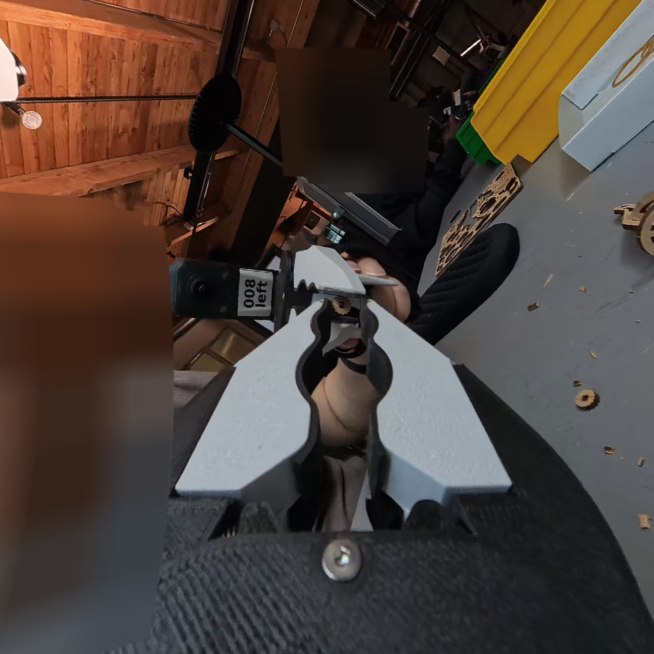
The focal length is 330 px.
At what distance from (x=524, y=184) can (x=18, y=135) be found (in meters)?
3.579

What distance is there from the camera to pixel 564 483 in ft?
0.201

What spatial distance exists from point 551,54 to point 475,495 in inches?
19.73

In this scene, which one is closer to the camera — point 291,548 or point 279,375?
point 291,548

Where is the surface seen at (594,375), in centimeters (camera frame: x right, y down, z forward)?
(12.9, 2.4, 15.0)

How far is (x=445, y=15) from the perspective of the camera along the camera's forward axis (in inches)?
183.39

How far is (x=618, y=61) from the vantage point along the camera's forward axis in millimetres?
334

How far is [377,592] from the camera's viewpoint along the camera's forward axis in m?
0.046

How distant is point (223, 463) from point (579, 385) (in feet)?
0.557

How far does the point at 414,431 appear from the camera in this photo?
2.91 inches

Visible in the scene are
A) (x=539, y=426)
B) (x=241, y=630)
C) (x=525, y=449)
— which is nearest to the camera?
(x=241, y=630)

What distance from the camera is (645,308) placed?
5.74 inches

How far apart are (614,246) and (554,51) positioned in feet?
1.038

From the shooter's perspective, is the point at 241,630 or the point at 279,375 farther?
the point at 279,375

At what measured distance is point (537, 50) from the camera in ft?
1.174

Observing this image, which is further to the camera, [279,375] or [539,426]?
[539,426]

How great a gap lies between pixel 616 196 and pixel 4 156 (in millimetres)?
3722

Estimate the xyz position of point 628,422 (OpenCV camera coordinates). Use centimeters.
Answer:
(12.1, 3.8, 12.3)

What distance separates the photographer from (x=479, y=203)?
55.0cm

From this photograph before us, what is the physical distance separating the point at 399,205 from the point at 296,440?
39.25 inches

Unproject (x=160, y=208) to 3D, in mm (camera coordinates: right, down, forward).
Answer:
(-2257, -1624, 4748)

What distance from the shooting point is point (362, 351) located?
27.7 cm

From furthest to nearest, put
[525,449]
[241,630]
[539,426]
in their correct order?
[539,426], [525,449], [241,630]
